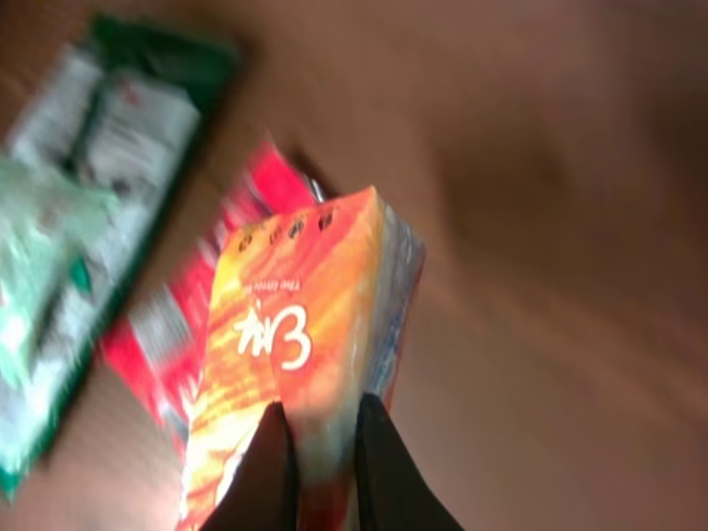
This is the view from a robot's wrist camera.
Check whether the distance from the camera to the spot at pixel column 12, row 114 is below 9 inches.
No

Where along the depth axis is the spot at pixel column 359, row 502, counting from the camera?
3.2 inches

Estimate how far from the lens the spot at pixel column 663, row 216 is.
10.5 inches

How far is it from the spot at pixel column 12, row 114 over to the spot at pixel column 3, row 28?
2.8 inches

What distance is the spot at pixel column 634, row 40 from the camera at?
11.0 inches

